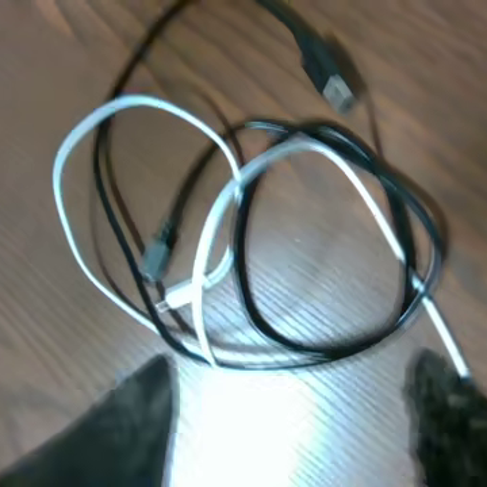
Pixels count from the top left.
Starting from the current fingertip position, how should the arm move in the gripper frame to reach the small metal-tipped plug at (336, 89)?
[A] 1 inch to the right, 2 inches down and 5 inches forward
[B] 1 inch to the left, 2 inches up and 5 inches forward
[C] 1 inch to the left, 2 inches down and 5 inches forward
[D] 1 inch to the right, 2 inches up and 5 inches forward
[D] 1 inch to the right, 2 inches up and 5 inches forward
